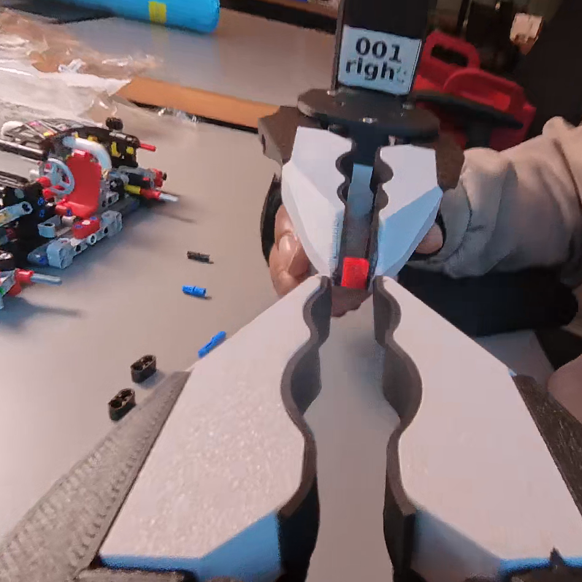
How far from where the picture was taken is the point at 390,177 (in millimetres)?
202

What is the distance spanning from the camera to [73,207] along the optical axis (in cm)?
37.9

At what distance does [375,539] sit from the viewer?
8.03 inches

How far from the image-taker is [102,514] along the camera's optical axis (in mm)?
71

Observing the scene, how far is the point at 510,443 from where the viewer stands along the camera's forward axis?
0.075 m

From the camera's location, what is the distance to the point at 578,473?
6.8 cm

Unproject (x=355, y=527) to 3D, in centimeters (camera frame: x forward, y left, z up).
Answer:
(20.8, -3.0, -10.6)

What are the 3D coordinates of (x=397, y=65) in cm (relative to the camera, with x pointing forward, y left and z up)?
(26.0, -5.8, 11.4)

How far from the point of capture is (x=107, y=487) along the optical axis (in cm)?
7.5

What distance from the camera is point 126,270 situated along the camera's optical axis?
14.18 inches

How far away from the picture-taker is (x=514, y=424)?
0.079 meters
